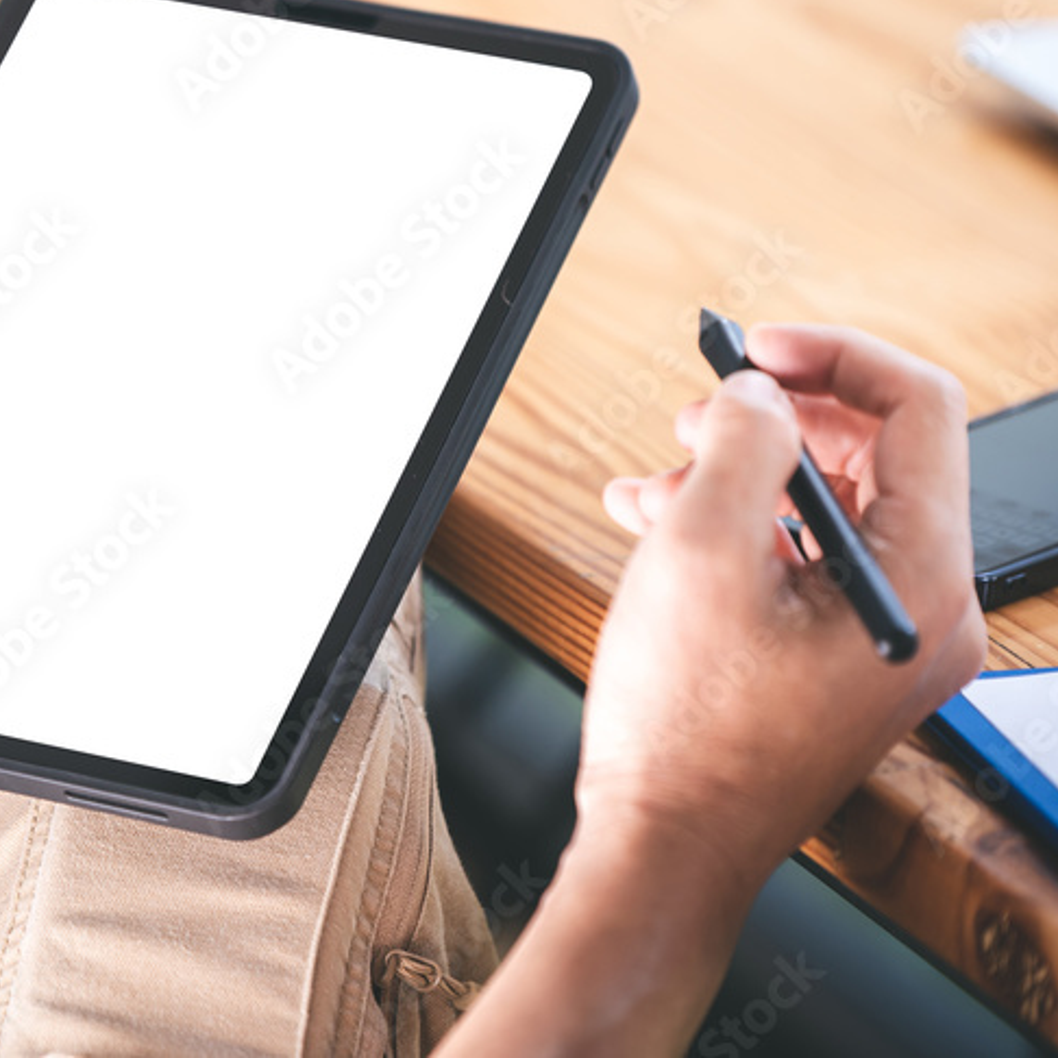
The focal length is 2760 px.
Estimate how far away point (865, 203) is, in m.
0.913
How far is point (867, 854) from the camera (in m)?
0.683
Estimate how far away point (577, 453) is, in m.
0.792
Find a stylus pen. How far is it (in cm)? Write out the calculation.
Pixel: (823, 517)
Endpoints: (702, 312), (906, 660)
Apparent size = √((906 − 702)² + (660 − 312)²) = 403 px
Real size ≈ 9.7 cm
Depth = focal length × real size / apparent size = 2760 × 9.7 / 403 = 66.4 cm
